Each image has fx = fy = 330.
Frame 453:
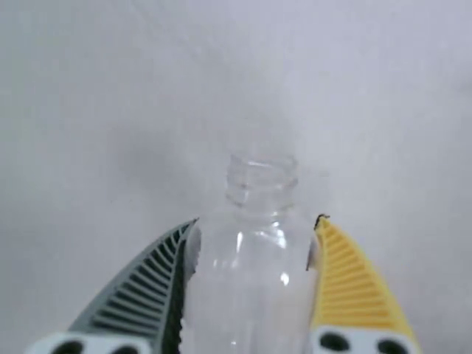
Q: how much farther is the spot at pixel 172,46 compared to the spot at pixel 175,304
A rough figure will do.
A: approximately 4 centimeters
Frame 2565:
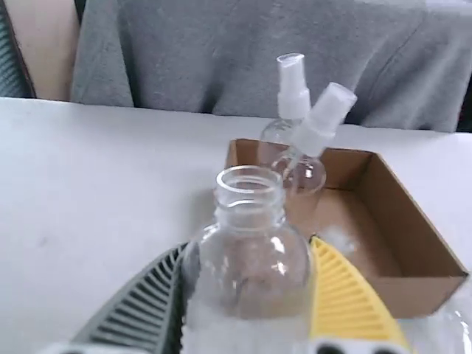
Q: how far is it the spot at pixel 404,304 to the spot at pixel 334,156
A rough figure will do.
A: approximately 14 centimeters
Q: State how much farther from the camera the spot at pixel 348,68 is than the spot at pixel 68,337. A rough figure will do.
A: approximately 20 centimeters
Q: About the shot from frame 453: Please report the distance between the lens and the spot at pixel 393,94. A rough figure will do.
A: approximately 14 centimeters
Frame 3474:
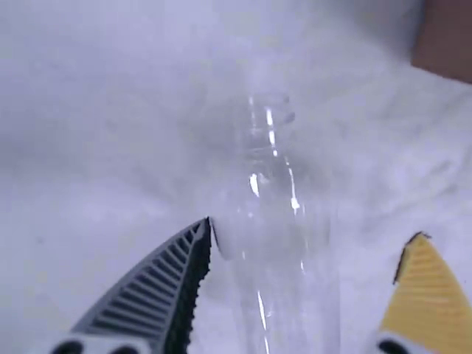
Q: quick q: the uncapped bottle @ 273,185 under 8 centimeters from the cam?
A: no
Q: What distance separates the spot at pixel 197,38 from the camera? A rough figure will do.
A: approximately 11 centimeters
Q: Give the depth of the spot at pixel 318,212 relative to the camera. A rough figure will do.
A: approximately 14 centimeters
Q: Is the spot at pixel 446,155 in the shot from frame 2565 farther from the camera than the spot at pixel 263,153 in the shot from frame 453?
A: yes
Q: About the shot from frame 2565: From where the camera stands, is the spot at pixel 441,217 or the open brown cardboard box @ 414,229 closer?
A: the open brown cardboard box @ 414,229
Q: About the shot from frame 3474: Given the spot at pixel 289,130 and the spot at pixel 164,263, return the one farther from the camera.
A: the spot at pixel 289,130
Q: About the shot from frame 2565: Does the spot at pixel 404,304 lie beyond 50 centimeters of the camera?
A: no
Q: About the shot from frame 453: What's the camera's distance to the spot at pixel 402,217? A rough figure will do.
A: approximately 14 centimeters
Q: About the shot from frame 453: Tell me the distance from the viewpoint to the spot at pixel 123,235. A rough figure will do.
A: approximately 14 centimeters
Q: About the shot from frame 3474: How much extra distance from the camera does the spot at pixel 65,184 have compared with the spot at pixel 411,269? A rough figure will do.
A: approximately 4 centimeters
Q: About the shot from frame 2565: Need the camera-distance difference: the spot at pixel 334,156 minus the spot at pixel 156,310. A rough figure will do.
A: approximately 21 centimeters
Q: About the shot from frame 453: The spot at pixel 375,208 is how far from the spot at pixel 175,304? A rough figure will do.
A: approximately 9 centimeters
